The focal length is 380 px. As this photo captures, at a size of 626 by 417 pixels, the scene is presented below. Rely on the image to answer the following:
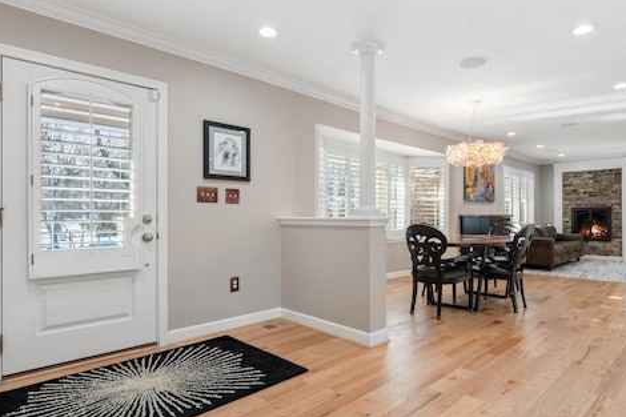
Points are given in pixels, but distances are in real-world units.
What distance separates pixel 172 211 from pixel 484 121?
181 inches

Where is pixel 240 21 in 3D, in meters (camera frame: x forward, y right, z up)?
(2.93, -0.52, 1.38)

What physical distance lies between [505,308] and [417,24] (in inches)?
121

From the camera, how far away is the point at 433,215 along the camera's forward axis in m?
6.44

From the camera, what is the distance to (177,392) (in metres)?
2.32

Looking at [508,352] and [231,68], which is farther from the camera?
[231,68]

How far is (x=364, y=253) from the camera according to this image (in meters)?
3.00

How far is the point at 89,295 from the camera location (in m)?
2.91

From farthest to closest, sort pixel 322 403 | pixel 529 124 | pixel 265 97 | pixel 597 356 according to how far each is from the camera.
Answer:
pixel 529 124 → pixel 265 97 → pixel 597 356 → pixel 322 403

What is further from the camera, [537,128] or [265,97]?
[537,128]

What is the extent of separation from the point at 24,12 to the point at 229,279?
7.76 feet

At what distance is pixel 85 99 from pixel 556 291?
5.61m

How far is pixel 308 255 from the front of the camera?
3.57 meters

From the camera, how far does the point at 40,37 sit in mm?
2786

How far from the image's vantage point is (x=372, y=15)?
2.71 meters

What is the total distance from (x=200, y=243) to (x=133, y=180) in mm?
726

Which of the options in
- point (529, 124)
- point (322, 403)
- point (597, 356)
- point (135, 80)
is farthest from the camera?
point (529, 124)

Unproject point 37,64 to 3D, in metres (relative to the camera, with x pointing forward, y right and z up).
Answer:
(2.76, -1.79, 0.95)

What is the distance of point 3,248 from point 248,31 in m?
2.22

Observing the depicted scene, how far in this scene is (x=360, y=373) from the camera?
2462 mm

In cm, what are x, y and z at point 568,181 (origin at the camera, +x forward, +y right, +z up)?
(879, 635, 66)

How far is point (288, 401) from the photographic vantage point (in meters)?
2.15
